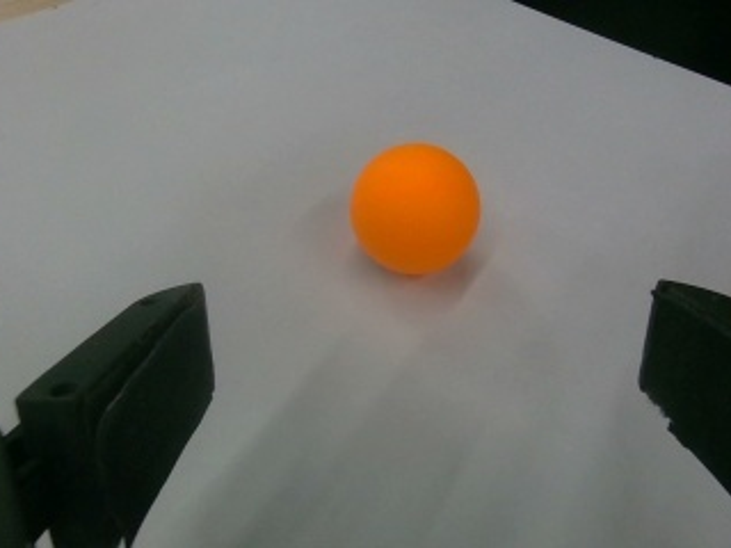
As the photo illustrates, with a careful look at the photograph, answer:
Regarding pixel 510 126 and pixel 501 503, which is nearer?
pixel 501 503

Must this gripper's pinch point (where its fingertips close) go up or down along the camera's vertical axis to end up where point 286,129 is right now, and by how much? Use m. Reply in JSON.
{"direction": "up", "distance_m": 0.068}

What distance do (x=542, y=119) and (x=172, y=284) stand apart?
0.571ft

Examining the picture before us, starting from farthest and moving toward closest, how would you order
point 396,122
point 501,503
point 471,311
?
point 396,122, point 471,311, point 501,503

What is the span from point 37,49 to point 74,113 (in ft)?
0.18

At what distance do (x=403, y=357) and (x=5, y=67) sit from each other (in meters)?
0.22

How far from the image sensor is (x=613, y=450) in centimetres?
13.1

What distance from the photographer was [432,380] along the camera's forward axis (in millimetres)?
141

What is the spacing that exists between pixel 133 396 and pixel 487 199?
15.4cm

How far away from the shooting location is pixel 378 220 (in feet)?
0.46

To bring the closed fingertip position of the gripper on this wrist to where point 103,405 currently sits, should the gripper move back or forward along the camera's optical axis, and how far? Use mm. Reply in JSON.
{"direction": "back", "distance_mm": 56}

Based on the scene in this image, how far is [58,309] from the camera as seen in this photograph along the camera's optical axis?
0.15 metres

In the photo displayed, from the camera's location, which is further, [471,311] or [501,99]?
[501,99]

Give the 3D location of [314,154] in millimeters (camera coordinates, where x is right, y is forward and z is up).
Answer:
(-20, 199, 48)

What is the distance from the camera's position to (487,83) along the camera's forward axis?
0.791ft

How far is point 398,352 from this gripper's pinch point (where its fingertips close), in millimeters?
36

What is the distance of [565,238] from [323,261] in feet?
0.29

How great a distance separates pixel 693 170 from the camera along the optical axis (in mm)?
210

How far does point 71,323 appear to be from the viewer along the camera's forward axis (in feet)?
0.47

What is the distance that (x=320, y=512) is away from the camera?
0.387 feet

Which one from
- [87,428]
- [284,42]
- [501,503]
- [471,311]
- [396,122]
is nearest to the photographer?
[87,428]

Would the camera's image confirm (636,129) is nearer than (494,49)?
Yes

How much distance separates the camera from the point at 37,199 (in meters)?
0.17

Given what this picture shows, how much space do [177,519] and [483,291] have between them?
0.353 ft

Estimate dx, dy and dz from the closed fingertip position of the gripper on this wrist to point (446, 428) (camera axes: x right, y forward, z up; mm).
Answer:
(9, 19, -34)

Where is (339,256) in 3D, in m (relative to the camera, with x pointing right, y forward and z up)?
(-0.009, 0.166, 0.006)

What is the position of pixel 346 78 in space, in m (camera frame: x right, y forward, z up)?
(-0.009, 0.233, 0.092)
